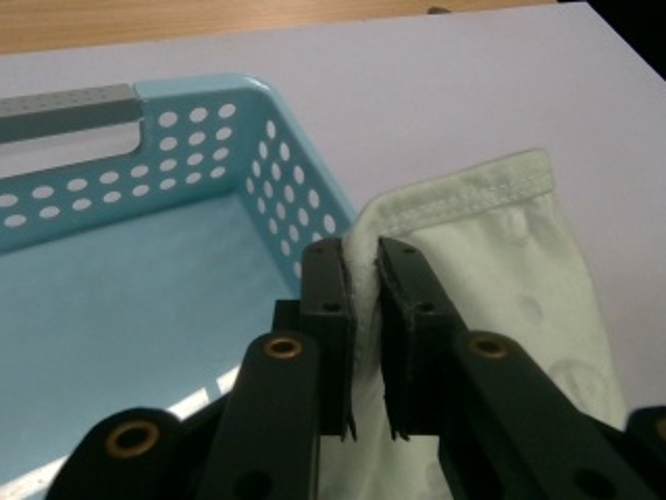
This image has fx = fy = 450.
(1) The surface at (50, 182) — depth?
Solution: 198 mm
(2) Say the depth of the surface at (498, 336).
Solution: 76 mm
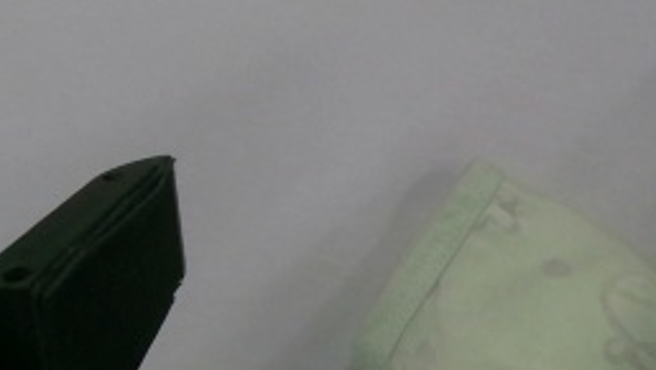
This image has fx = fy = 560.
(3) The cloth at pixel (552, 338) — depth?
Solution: 166 mm
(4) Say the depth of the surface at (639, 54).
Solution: 241 mm
